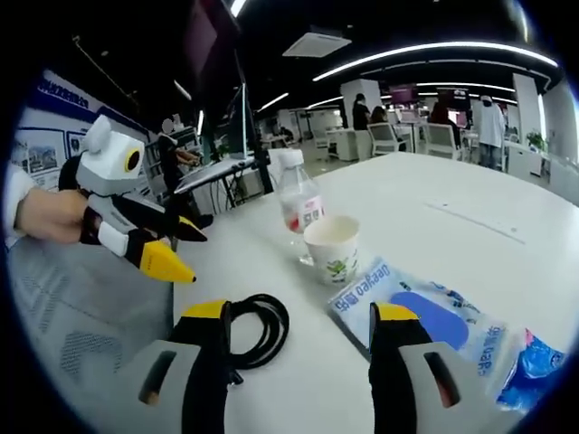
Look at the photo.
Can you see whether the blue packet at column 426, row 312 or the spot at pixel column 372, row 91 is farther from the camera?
the spot at pixel column 372, row 91
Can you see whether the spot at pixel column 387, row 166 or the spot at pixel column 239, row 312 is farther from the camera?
the spot at pixel column 387, row 166
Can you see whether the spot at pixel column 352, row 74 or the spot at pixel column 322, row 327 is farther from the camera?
the spot at pixel column 352, row 74
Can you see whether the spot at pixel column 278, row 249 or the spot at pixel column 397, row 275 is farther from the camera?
the spot at pixel column 278, row 249
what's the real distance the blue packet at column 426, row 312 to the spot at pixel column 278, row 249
276 mm
